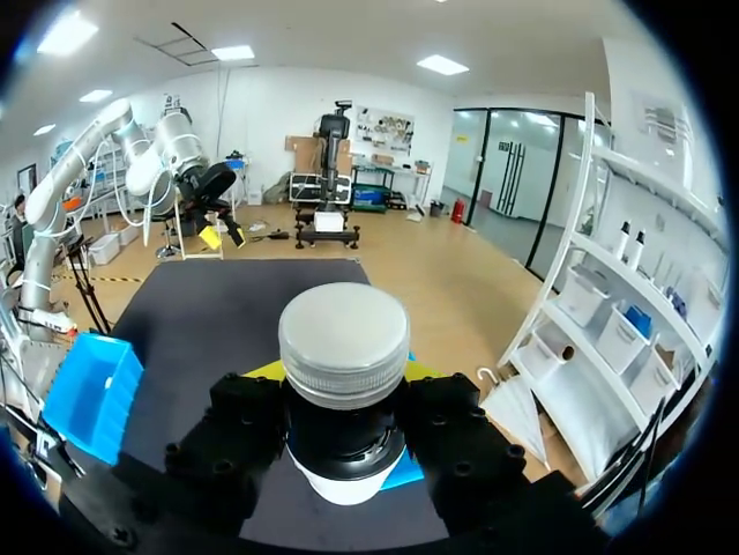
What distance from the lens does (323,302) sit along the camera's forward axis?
0.304ft

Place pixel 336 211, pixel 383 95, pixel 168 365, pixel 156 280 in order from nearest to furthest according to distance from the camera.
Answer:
pixel 168 365, pixel 156 280, pixel 336 211, pixel 383 95

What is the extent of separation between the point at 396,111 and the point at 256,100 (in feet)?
8.20

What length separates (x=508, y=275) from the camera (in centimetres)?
259.4

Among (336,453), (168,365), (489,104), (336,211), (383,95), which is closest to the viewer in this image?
(336,453)

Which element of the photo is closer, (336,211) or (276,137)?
(336,211)

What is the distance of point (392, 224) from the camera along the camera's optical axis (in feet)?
11.64

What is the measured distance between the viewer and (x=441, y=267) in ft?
8.40

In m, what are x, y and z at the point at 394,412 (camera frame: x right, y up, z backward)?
(0.017, -0.063, -0.094)

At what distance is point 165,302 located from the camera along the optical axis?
0.48 m

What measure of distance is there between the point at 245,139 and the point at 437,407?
4476 millimetres

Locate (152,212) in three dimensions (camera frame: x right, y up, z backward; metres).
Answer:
(-0.518, 0.149, -0.451)

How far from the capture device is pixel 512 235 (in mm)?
3144

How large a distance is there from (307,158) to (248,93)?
1.67 meters

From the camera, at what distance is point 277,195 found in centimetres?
381.1

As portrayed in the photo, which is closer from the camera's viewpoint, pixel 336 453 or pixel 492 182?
pixel 336 453

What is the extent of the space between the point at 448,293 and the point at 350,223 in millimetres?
1786

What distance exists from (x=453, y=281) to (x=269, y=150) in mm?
3518

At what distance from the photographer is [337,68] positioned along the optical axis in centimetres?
314.4

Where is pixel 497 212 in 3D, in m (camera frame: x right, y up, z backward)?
(2.290, 0.944, -3.414)

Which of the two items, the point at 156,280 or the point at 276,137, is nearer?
the point at 156,280

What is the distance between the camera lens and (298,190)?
3.48 m

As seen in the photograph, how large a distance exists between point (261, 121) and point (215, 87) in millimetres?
1188
